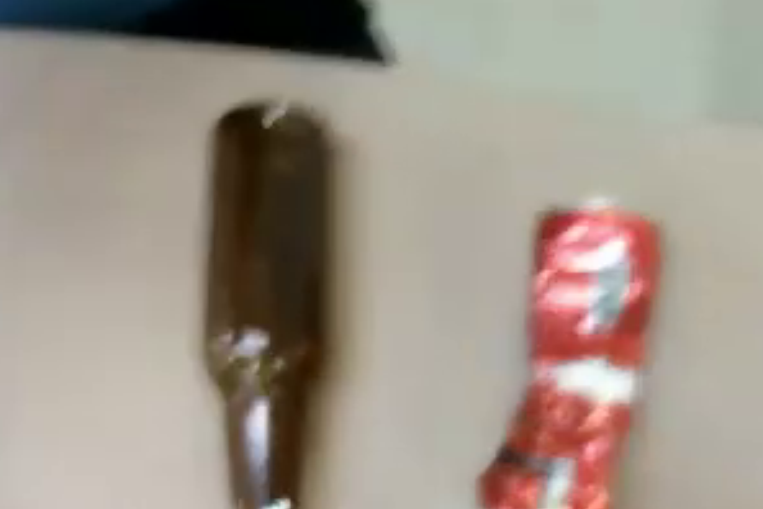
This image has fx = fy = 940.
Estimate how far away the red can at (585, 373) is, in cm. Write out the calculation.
Actual size: about 4.3 cm
Endpoints: (531, 362), (642, 386)
Size in the image = sqrt((642 - 531)^2 + (386 - 362)^2) = 114 px
Distance from the camera = focal length * actual size / size in the image = 940 * 4.3 / 114 = 35.5 cm
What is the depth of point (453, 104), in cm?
41.7
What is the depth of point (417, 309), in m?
0.396
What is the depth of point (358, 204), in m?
0.409
